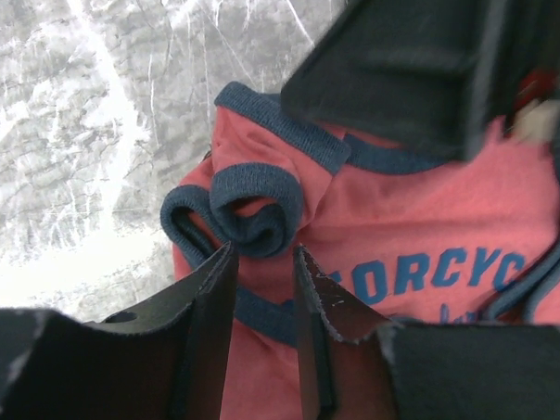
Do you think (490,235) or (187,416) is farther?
(490,235)

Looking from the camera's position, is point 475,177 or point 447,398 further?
point 475,177

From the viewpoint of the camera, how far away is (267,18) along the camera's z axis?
0.207 m

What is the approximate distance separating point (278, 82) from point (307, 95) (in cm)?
7.3

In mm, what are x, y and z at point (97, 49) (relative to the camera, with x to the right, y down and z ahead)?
(-93, -82, 182)

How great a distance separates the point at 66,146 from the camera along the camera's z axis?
17.4 cm

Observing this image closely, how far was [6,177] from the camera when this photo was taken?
166mm

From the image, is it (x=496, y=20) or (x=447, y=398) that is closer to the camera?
(x=447, y=398)

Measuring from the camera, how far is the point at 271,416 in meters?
0.172

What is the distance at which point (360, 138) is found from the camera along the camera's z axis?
0.195 meters

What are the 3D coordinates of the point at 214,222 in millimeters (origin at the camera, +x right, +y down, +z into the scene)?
(-28, 6, 155)

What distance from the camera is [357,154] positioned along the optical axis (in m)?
0.198

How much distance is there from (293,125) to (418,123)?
0.207 feet

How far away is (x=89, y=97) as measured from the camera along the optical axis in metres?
0.179

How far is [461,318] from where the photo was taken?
0.709 ft

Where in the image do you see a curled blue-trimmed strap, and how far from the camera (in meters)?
[253, 203], 0.155 meters

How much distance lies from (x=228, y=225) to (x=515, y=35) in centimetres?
11.6

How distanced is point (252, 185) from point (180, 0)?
12.3 cm
